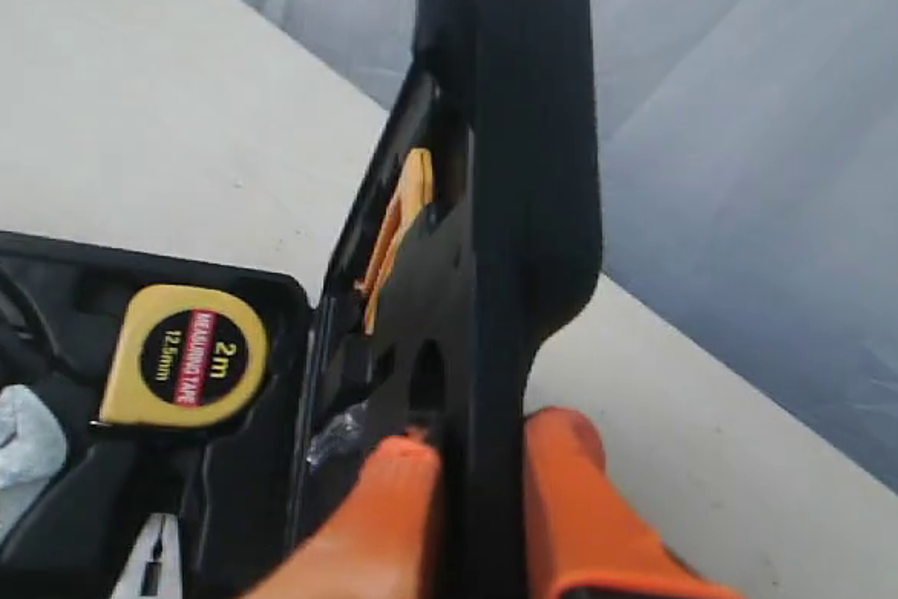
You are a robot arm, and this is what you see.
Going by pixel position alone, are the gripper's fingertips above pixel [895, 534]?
yes
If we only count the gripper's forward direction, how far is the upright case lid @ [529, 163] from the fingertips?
roughly 0.014 m
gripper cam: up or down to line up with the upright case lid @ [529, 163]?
up
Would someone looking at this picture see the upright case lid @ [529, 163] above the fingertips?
yes
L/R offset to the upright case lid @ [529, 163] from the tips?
right: 0.007 m
